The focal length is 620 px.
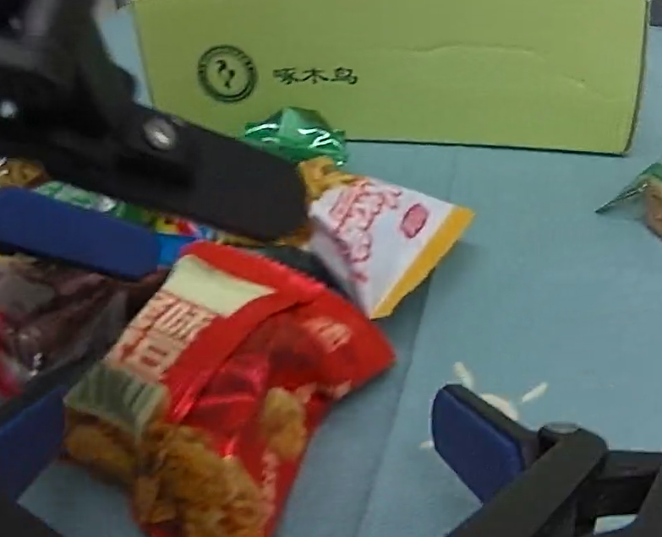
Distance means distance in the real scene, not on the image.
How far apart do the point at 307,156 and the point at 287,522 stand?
179 millimetres

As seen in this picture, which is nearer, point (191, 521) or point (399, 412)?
point (191, 521)

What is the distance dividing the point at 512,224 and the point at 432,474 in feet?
0.454

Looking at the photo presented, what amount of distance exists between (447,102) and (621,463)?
0.266 meters

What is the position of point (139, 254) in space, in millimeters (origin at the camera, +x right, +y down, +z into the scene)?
(-60, -4, 191)

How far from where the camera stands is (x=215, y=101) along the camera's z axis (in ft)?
1.158

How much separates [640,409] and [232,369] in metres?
0.131

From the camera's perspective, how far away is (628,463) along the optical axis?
0.087 meters

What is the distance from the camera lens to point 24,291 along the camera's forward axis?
195mm

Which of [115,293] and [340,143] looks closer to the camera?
[115,293]

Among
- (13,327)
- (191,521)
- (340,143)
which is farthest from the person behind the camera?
(340,143)

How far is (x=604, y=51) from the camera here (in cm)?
28.7

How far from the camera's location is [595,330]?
0.218 meters

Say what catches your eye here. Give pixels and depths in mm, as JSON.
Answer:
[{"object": "green box", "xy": [390, 67], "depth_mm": 320}, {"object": "teal tablecloth", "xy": [533, 269], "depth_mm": 249}]

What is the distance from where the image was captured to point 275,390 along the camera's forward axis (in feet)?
0.561

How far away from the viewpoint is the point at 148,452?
0.146m

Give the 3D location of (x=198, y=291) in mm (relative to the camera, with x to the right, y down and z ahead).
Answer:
(-39, 7, 184)

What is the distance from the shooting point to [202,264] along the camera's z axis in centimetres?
19.3
